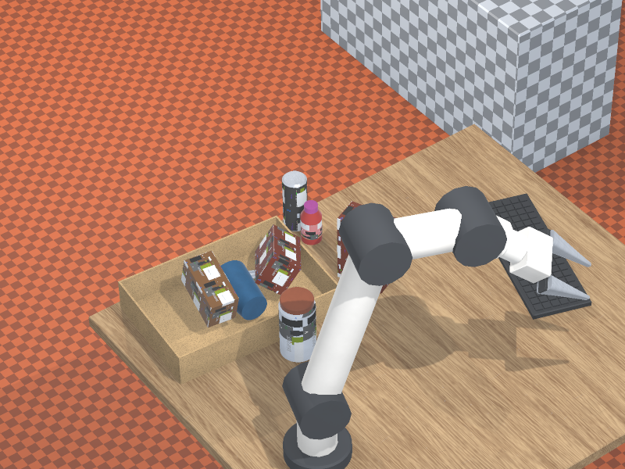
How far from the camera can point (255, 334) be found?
4517mm

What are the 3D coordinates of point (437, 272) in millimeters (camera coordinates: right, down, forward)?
(263, 80, 4713)

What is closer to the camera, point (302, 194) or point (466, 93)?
point (302, 194)

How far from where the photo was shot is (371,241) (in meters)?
3.953

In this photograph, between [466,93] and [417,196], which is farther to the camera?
[466,93]

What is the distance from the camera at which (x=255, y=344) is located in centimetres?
453.6

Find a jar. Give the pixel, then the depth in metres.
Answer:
(297, 324), 4.443 metres

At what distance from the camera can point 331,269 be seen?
4.725 metres

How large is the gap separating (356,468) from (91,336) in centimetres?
136.4

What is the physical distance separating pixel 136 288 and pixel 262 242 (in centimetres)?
28.2

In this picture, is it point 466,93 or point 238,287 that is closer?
point 238,287

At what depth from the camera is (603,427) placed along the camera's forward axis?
4.381m

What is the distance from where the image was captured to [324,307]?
180.52 inches

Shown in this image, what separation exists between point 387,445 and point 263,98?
6.591 feet

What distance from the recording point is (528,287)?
465.2cm

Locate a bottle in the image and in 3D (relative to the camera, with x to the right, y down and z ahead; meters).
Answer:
(311, 223), at (-0.002, -0.022, 4.740)

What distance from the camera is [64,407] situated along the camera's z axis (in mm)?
5331

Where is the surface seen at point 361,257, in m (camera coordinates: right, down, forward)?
(0.086, 0.041, 3.954)

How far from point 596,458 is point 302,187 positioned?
2.859 ft
